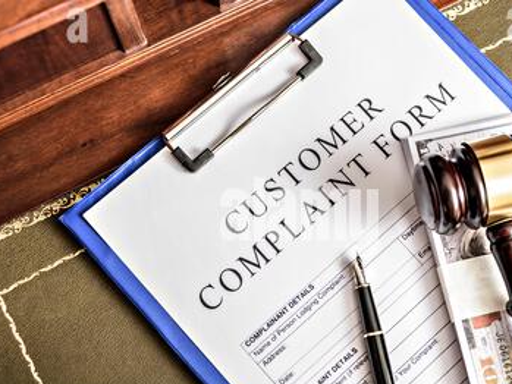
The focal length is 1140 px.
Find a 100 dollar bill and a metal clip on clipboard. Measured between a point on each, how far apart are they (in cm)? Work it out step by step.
100 dollar bill: at (495, 324), depth ≈ 57.0 cm
Metal clip on clipboard: at (228, 90), depth ≈ 59.1 cm
Offset across the image ≈ 18.1 cm
Depth offset = 59.1 - 57.0 = 2.1 cm
Straight-line distance = √(offset across the image² + depth offset²) = √(18.1² + 2.1²) = 18.2 cm
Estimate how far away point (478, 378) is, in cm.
56.5
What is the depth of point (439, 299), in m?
0.576
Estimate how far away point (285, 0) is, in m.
0.610
